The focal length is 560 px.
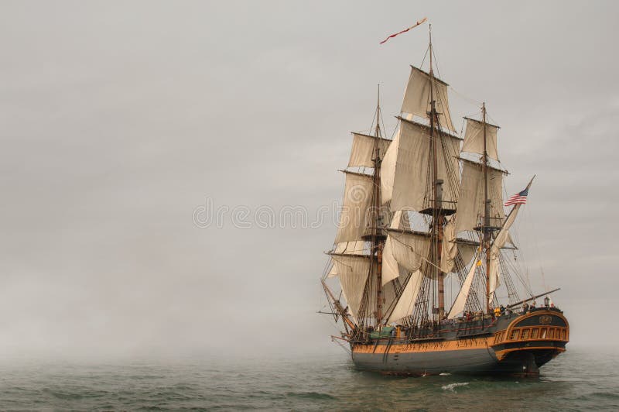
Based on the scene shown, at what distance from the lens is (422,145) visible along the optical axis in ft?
227

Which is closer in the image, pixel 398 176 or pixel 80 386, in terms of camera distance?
pixel 80 386

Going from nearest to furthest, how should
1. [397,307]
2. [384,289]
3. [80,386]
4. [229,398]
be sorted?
[229,398]
[80,386]
[397,307]
[384,289]

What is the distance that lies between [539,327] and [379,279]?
3031cm

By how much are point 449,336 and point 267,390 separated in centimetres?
1817

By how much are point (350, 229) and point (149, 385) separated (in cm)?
3465

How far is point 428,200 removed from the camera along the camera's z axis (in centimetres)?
6869

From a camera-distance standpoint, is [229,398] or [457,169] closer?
[229,398]

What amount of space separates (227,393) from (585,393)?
29.9m

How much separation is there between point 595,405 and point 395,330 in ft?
88.7

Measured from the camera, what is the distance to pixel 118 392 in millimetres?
49906

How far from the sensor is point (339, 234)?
78938mm

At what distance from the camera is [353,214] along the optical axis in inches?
3125

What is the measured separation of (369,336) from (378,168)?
24.4 metres

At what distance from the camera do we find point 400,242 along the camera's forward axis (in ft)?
219

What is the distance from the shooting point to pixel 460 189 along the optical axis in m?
63.9

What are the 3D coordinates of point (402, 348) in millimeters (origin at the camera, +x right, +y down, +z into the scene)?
(9920, 15188, 59250)

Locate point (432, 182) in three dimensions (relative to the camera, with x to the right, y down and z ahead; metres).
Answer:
(15.15, -2.92, 68.81)

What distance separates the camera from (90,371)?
77500 millimetres

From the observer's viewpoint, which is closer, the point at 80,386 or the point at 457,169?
the point at 80,386

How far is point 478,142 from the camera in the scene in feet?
211

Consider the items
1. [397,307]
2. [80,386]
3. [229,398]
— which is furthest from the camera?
[397,307]

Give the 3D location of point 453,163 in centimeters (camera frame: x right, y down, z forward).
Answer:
(1822, -532, 7031)
